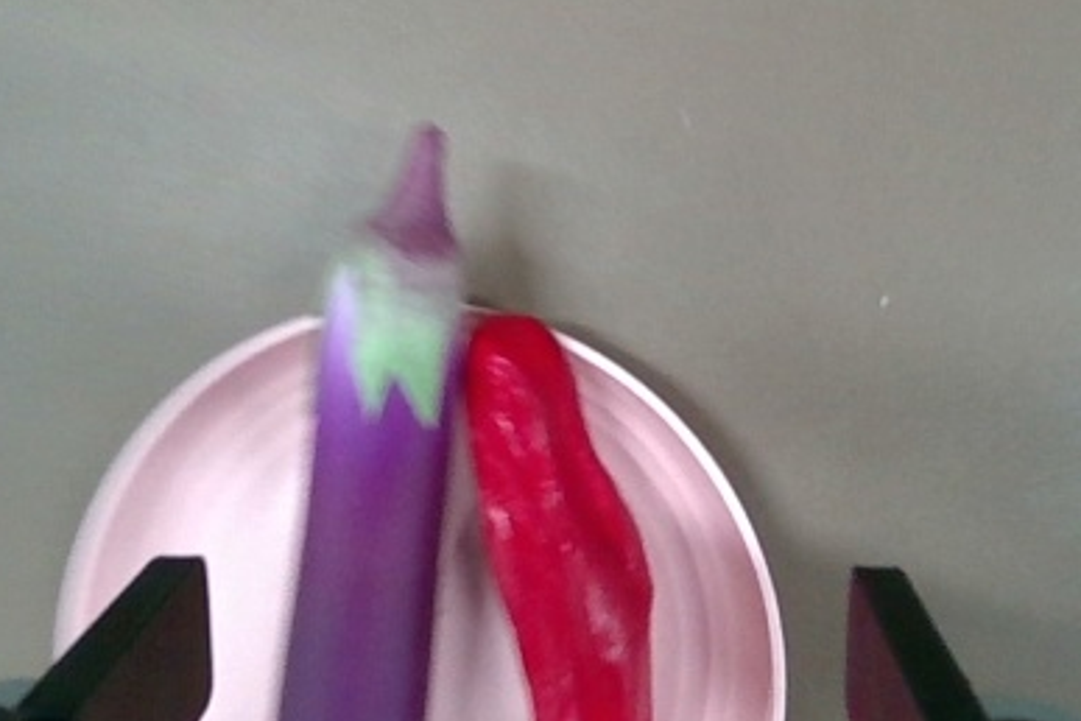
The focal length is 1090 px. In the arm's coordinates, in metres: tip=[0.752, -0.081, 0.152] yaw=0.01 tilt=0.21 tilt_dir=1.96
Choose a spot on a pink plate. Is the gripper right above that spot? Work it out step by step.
Pink plate: pixel (208, 484)
Going straight down, the gripper lands at: (592, 515)
Offset right in the image ≈ -0.117 m
Offset up in the image ≈ 0.003 m
Image right, in the arm's axes = (cos(yaw), sin(yaw)) = (cos(0.01), sin(0.01)) = (1.000, 0.010)
Image up, in the arm's axes = (-sin(yaw), cos(yaw)) = (-0.010, 1.000)
Move = offset right × image right + offset up × image up = -0.117 × (1.000, 0.010) + 0.003 × (-0.010, 1.000) = (-0.117, 0.002) m
Goal = tip + move = (0.752, -0.081) + (-0.117, 0.002) = (0.635, -0.079) m
Length of the move = √((-0.117)² + 0.002²) = 0.117 m
Lined up (within 0.02 m)? 0.117 ≥ 0.02, so no
